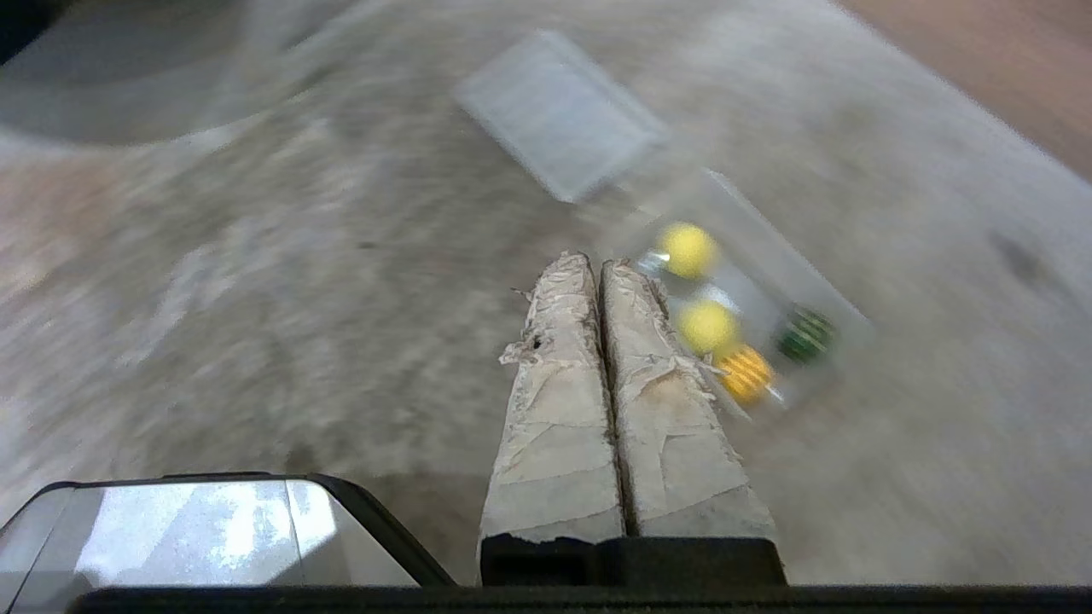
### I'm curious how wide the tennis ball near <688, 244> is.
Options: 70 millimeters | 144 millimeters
70 millimeters

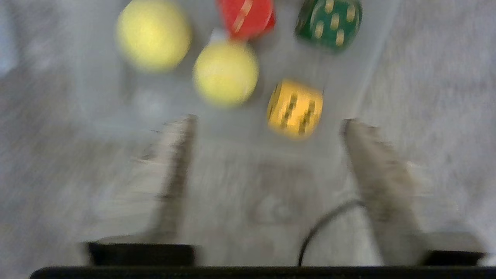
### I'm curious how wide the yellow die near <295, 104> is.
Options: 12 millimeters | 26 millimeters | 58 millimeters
58 millimeters

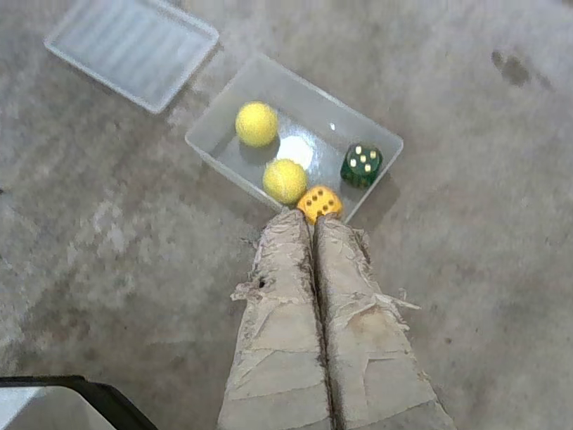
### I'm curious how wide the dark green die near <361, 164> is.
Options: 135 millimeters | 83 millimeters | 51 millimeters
51 millimeters

